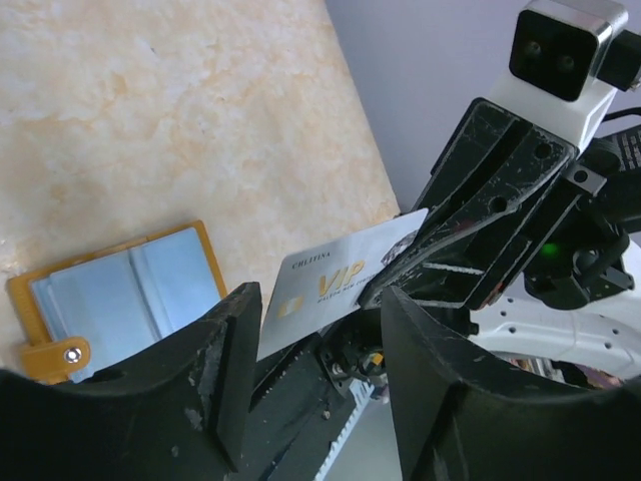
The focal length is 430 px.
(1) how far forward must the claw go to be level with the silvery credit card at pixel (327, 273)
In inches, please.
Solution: 0.6
